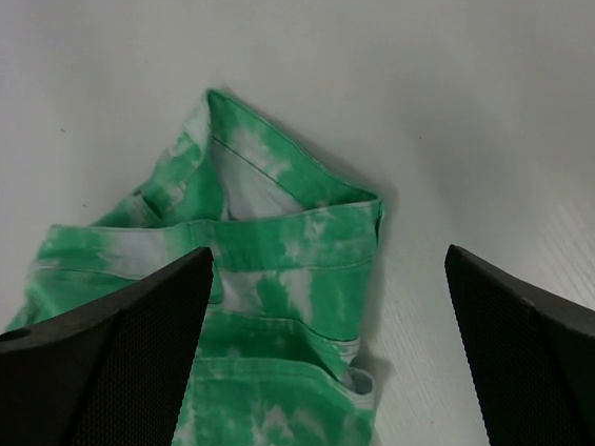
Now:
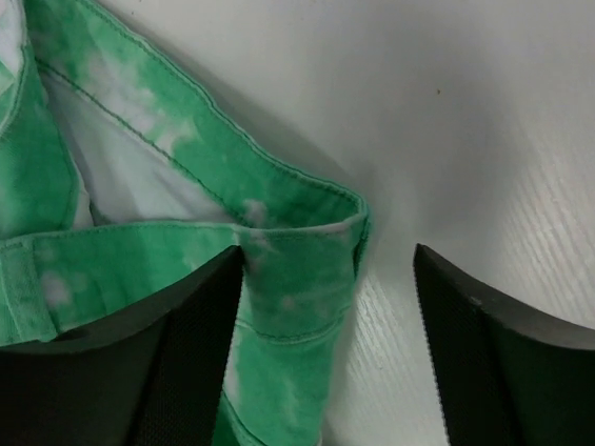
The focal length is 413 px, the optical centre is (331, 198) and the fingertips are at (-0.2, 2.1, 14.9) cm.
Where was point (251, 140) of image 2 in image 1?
[321, 166]
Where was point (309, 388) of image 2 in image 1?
[352, 296]
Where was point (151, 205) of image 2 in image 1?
[262, 210]
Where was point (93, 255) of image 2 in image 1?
[229, 236]
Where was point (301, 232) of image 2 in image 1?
[345, 206]
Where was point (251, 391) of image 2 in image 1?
[318, 307]
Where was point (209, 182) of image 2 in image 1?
[296, 193]
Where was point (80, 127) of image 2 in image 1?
[226, 168]
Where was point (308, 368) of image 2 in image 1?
[351, 285]
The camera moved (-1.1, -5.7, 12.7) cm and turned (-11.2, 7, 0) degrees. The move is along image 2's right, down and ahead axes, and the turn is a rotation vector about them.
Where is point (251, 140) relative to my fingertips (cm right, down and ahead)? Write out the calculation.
Match in image 1: (321, 166)
Lens distortion: small
Without the rotation = (321, 166) rotated by (11.2, -7, 0) degrees = (269, 82)
Disparity in y = 82 − 140 = -58 px
Pixels from centre = 82 − 198 = -116 px
Depth = (focal length × move down − pixels from centre × move ahead) / disparity = (413 × (-5.7) − (-116) × 12.7) / (-58) = (-2354.1 − (-1473.2)) / (-58) = -880.9 / (-58) = 15.2 cm
Right of the camera = (x − centre x) × depth / focal length = (251 − 331) × 15.2 / 413 = -2.9 cm
Down from the camera = (y − centre y) × depth / focal length = (140 − 198) × 15.2 / 413 = -2.1 cm
From the fingertips = (right, down, depth) − fingertips = (-2.9, -2.1, 15.2) − (-0.2, 2.1, 14.9) = (-2.7, -4.2, 0.3) cm
Between the fingers? no
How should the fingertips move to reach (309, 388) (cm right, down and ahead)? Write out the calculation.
Match in image 1: (352, 296)
Lens distortion: small
Without the rotation = (352, 296) rotated by (11.2, -7, 0) degrees = (301, 213)
Disparity in y = 213 − 388 = -175 px
Pixels from centre = 213 − 198 = 15 px
Depth = (focal length × move down − pixels from centre × move ahead) / disparity = (413 × (-5.7) − 15 × 12.7) / (-175) = (-2354.1 − 190.5) / (-175) = -2544.6 / (-175) = 14.5 cm
Right of the camera = (x − centre x) × depth / focal length = (309 − 331) × 14.5 / 413 = -0.8 cm
Down from the camera = (y − centre y) × depth / focal length = (388 − 198) × 14.5 / 413 = 6.7 cm
From the fingertips = (right, down, depth) − fingertips = (-0.8, 6.7, 14.5) − (-0.2, 2.1, 14.9) = (-0.6, 4.6, -0.4) cm
Between the fingers? no
